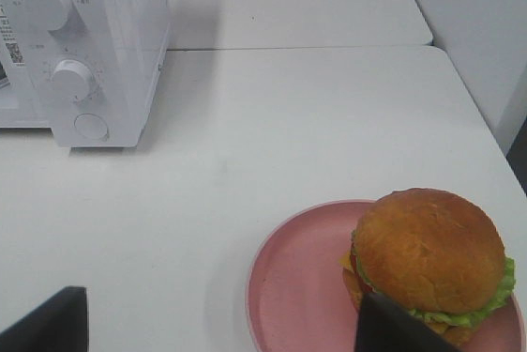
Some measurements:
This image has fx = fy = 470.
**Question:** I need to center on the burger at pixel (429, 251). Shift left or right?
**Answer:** The answer is right.

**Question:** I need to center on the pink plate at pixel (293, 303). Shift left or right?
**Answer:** The answer is right.

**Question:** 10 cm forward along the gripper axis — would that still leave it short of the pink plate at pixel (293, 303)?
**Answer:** Yes.

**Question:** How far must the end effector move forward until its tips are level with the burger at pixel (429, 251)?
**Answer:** 170 mm from the fingertips.

